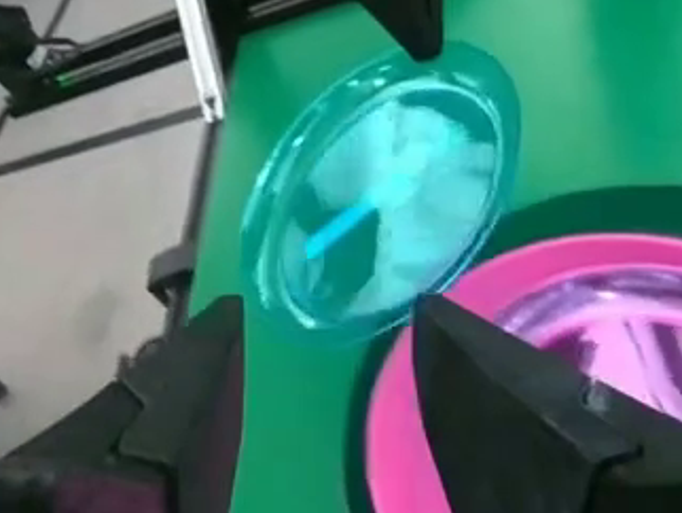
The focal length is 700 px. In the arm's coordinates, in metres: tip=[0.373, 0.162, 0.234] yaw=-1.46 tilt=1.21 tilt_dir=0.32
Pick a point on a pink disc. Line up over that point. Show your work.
Pink disc: at (676, 319)
Going straight down, the gripper lands: below the image
Error right in the image ≈ 0.076 m
Error up in the image ≈ 0.105 m
Image right, in the arm's axes = (cos(yaw), sin(yaw)) = (cos(-1.46), sin(-1.46)) = (0.111, -0.994)
Image up, in the arm's axes = (-sin(yaw), cos(yaw)) = (0.994, 0.111)
Move = error right · image right + error up · image up = 0.076 · (0.111, -0.994) + 0.105 · (0.994, 0.111) = (0.113, -0.064) m
Target = tip + move = (0.373, 0.162) + (0.113, -0.064) = (0.486, 0.098) m
Distance to move = √(0.113² + (-0.064)²) = 0.130 m
Already lined up (within 0.02 m)? 0.130 ≥ 0.02, so no
